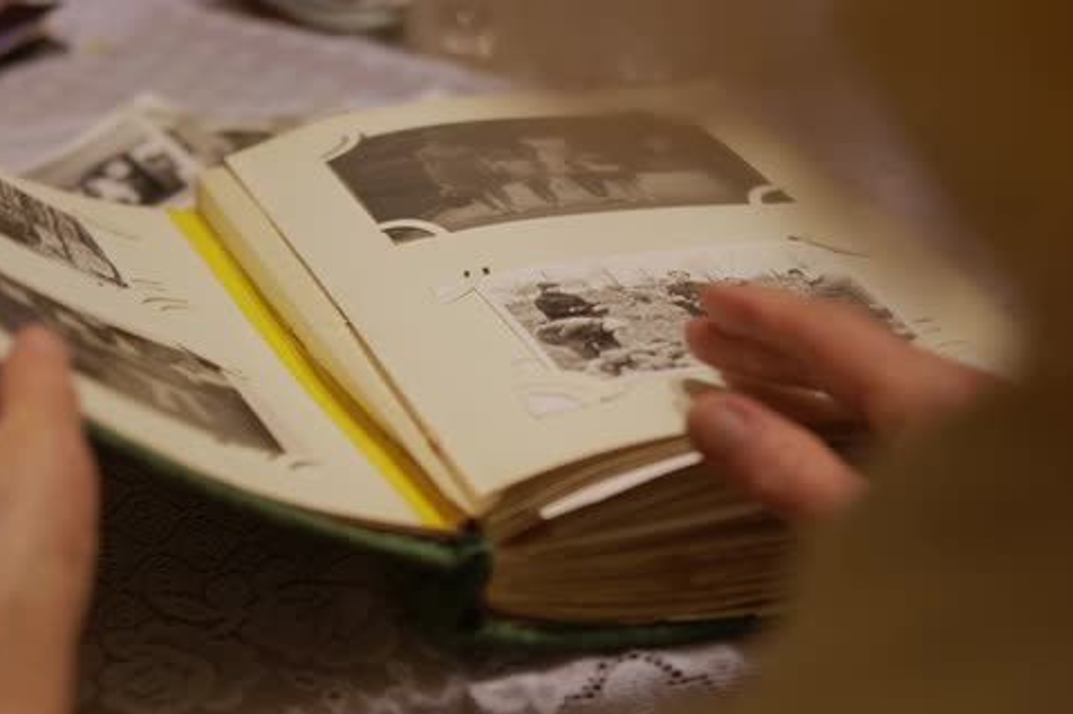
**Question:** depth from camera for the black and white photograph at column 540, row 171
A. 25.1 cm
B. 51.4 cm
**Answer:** B. 51.4 cm

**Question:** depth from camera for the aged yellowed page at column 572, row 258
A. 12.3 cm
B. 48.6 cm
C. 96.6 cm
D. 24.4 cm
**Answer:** B. 48.6 cm

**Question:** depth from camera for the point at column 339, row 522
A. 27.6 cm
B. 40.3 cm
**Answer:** B. 40.3 cm

